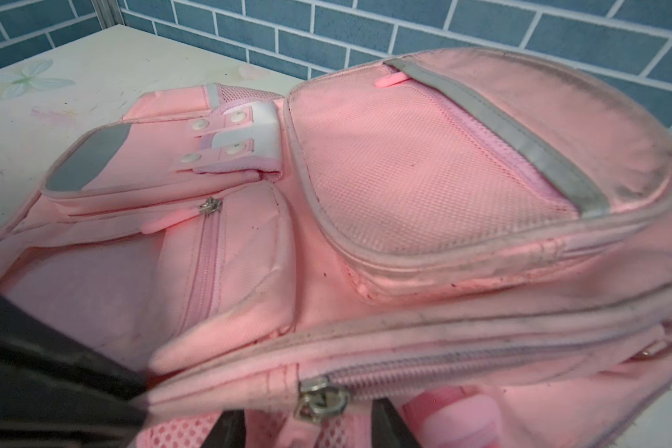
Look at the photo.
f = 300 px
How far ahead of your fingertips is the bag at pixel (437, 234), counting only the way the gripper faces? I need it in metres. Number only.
0.036
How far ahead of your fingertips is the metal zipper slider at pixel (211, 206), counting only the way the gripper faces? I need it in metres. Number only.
0.083
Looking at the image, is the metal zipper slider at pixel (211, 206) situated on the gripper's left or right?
left
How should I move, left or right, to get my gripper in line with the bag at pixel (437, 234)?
right
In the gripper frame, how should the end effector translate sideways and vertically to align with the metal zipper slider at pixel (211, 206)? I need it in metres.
left 0.045; up 0.033
